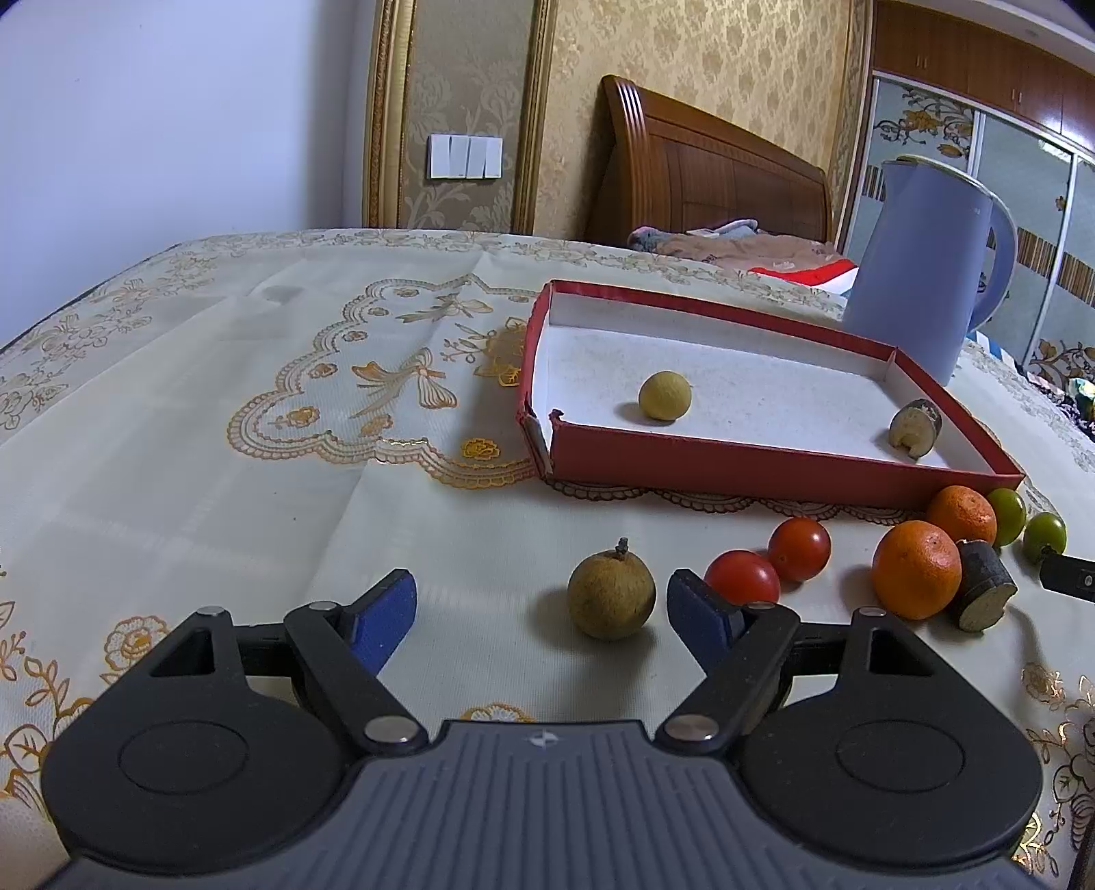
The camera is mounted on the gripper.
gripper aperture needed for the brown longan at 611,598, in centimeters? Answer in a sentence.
The true width of the brown longan at 611,598 is 2.9cm.
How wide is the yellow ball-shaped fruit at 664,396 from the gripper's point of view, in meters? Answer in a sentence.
The width across the yellow ball-shaped fruit at 664,396 works out to 0.029m.
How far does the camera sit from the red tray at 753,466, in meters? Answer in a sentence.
The camera is separated from the red tray at 753,466 by 0.210m.
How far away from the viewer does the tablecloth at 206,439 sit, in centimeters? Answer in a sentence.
The distance between the lens and the tablecloth at 206,439 is 21.6cm.
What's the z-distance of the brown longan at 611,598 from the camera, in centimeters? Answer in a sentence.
The z-distance from the camera to the brown longan at 611,598 is 14.8cm.
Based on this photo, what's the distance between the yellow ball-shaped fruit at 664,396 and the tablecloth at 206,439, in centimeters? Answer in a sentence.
The Euclidean distance from the yellow ball-shaped fruit at 664,396 to the tablecloth at 206,439 measures 23.8cm.
